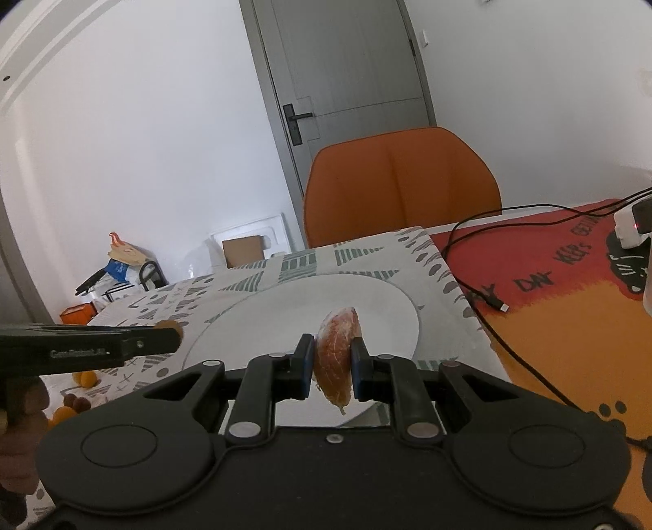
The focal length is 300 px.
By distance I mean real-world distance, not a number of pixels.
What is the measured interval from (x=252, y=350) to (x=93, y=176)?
216.3 centimetres

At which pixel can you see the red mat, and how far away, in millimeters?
(549, 294), 266 millimeters

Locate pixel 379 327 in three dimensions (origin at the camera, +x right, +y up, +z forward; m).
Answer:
(0.039, -0.050, 0.264)

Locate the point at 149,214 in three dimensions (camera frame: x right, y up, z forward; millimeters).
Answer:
(-1198, 362, 1691)

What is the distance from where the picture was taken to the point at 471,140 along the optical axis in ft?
3.846

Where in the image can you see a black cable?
(487, 297)

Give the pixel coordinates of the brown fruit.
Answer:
(167, 325)

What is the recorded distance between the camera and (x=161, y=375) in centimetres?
29.4

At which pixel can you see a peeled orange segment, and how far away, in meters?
[335,354], 0.129 meters

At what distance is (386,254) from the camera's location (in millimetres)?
430

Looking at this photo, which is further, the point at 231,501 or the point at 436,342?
the point at 436,342

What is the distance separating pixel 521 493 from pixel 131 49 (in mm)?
2294

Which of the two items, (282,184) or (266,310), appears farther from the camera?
(282,184)

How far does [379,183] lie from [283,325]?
52.3 cm

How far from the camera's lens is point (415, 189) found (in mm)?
728

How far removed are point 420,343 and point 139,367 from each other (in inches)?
12.93

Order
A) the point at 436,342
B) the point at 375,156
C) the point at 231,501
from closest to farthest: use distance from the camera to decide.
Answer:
the point at 231,501 < the point at 436,342 < the point at 375,156

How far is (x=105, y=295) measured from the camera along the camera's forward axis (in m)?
1.716

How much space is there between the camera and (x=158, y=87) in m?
1.363

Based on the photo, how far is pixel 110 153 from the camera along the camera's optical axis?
1503 mm

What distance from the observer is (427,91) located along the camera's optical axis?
1.422 meters
